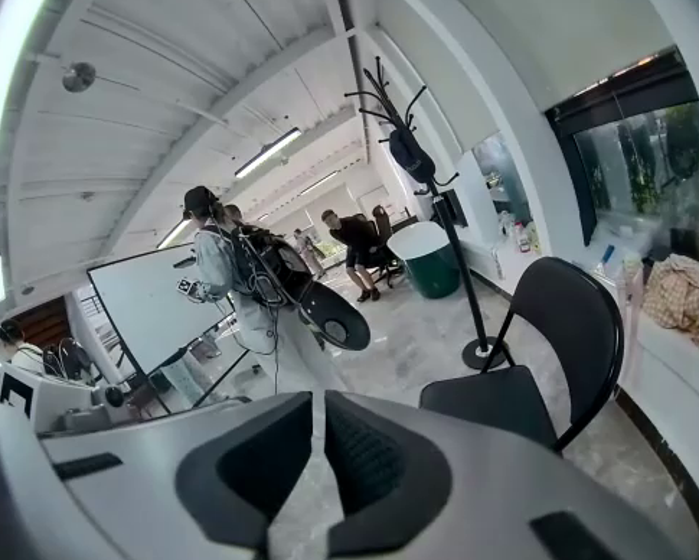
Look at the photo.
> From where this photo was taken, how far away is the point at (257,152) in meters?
3.21
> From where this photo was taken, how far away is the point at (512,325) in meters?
1.36
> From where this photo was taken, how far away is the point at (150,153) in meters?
1.75
